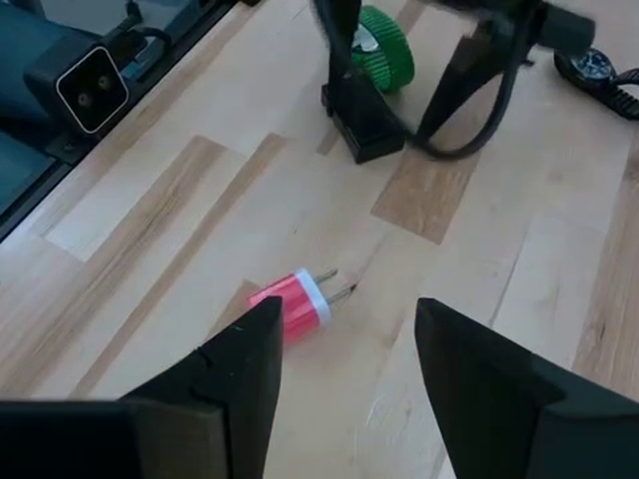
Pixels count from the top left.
1. Left or right of the claw is the pink-red plug near (x=296, y=288)?
left
2. On which side, left or right, of the fingers is the black wristwatch near (x=589, y=71)?
right
3. Going 50 centimetres along the direction the fingers point: short of the black wristwatch near (x=589, y=71) still? True or false?
False
4. To get the black wristwatch near (x=589, y=71) straight ahead of the gripper, up or down in its camera view?
up
